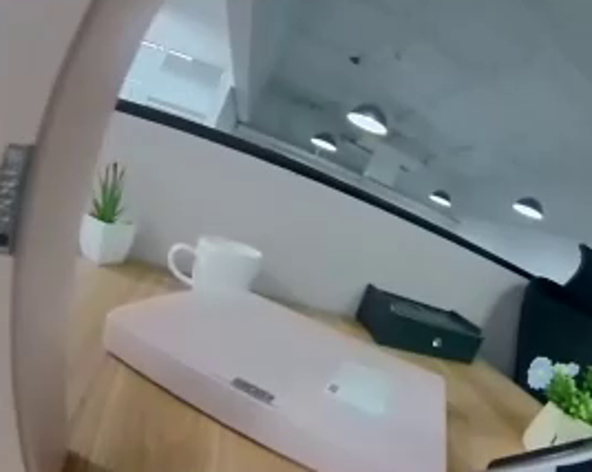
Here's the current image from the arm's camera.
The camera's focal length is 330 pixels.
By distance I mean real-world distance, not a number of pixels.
distance point (261, 36) to point (451, 65)	2.23 m
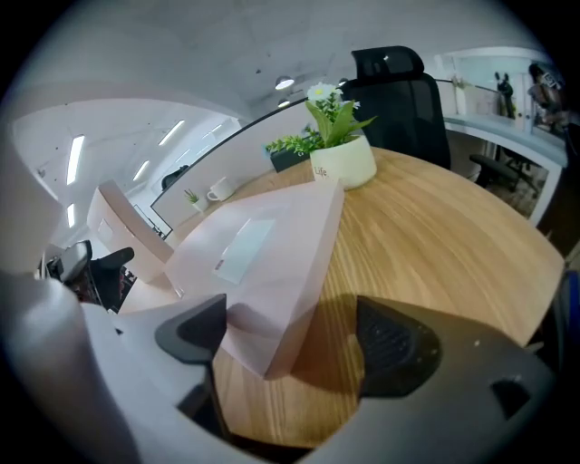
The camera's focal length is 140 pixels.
distance point (359, 178) to point (265, 187)	0.33 m
